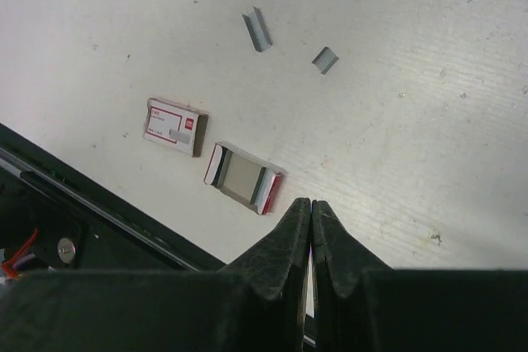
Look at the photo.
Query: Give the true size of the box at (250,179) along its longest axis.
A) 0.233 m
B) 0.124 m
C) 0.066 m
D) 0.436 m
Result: C) 0.066 m
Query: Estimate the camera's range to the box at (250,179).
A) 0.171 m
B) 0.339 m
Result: B) 0.339 m
